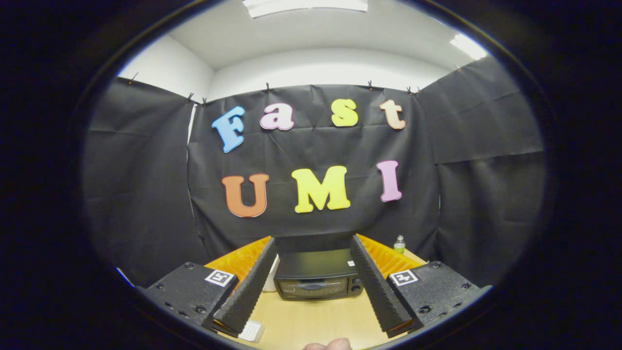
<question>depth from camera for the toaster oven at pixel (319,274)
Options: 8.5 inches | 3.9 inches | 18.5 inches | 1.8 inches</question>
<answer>18.5 inches</answer>
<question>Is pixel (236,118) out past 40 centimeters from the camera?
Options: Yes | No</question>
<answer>Yes</answer>
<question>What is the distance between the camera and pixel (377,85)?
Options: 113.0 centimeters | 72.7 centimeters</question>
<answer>113.0 centimeters</answer>
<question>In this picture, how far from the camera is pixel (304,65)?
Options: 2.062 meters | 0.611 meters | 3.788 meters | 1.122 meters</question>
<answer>1.122 meters</answer>
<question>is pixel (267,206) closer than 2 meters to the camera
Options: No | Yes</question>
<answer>Yes</answer>
